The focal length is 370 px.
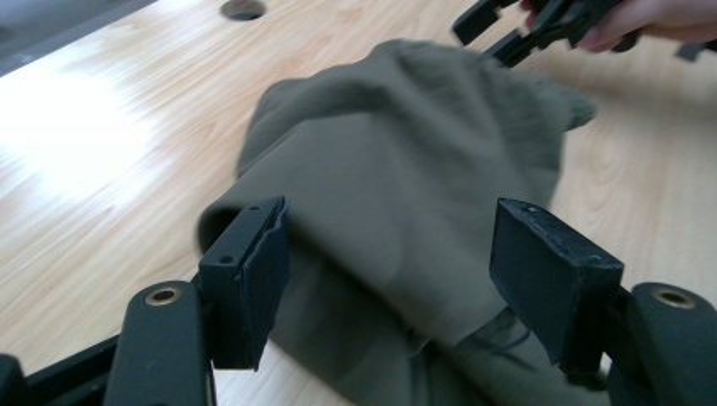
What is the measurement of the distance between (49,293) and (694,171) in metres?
0.48

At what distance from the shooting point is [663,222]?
0.27 m

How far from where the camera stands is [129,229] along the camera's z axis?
23.8cm

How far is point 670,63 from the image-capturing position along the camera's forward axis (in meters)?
0.40

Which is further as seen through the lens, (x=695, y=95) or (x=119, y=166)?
(x=695, y=95)

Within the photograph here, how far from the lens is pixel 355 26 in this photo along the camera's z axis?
0.40 meters

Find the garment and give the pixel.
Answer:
(406, 170)

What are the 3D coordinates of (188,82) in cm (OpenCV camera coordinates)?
(-15.1, -10.8, 32.6)

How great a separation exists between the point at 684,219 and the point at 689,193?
0.101 feet

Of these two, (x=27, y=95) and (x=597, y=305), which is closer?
(x=597, y=305)

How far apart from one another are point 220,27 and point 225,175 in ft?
0.65

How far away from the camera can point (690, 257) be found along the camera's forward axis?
257 mm

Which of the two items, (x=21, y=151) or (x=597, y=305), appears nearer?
(x=597, y=305)

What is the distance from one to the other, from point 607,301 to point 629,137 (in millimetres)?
335

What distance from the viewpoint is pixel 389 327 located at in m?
0.19

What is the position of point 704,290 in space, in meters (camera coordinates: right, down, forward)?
(0.232, 0.059, 0.243)

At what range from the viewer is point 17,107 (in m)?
0.29

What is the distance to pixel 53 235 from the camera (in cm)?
23.1
